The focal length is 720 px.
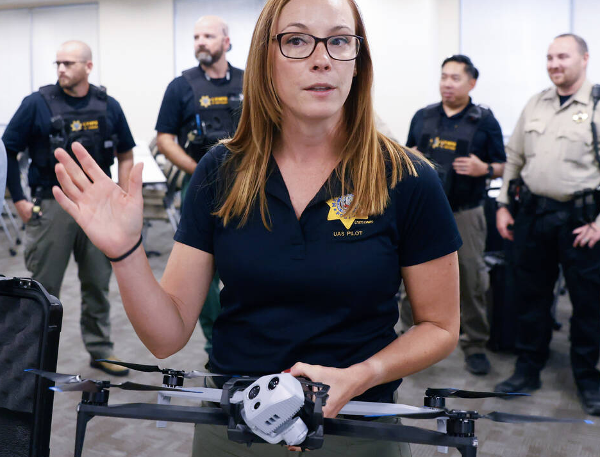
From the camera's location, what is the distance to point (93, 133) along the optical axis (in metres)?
3.53

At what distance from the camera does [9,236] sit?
22.2ft

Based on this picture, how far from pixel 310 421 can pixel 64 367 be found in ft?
10.3

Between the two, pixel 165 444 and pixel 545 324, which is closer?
pixel 165 444

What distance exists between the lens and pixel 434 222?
1125mm

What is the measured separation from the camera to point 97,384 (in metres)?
0.90

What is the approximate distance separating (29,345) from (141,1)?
457 inches

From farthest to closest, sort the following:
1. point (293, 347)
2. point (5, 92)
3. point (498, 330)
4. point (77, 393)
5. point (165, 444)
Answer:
point (5, 92), point (498, 330), point (77, 393), point (165, 444), point (293, 347)

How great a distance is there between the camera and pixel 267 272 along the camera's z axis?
1.08m

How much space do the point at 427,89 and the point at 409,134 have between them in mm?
5985

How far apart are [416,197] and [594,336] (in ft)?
8.28

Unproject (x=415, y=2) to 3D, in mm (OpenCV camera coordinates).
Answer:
(1542, -3020, 9601)

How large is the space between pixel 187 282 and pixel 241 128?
0.91 ft

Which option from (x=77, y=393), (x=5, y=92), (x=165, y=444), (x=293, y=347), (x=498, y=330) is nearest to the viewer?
(x=293, y=347)

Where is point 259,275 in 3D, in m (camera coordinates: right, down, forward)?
(-0.06, 0.07, 1.08)

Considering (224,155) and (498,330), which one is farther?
(498,330)

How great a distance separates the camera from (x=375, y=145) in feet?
3.82

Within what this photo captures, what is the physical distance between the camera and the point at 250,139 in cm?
122

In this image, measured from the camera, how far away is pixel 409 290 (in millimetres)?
1177

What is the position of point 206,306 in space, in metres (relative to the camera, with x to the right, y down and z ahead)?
(-0.48, 0.40, 3.67)

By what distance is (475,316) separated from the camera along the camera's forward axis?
379 cm

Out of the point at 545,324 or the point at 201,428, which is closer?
the point at 201,428

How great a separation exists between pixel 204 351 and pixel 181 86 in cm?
145
